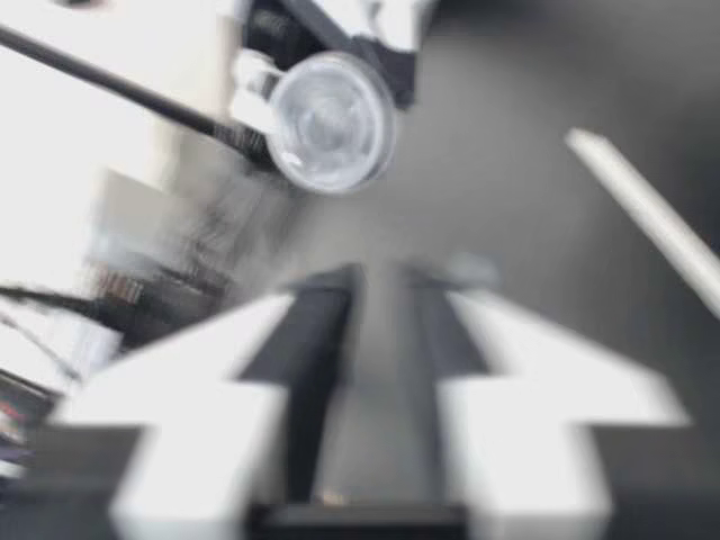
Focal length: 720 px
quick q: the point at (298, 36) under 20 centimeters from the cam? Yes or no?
no
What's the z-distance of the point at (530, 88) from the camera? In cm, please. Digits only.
43.6
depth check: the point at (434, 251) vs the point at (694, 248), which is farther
point at (434, 251)
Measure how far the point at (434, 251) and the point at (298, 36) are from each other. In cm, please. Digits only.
19.2
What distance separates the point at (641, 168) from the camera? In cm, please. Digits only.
33.0
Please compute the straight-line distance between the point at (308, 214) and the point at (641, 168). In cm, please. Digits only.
43.8
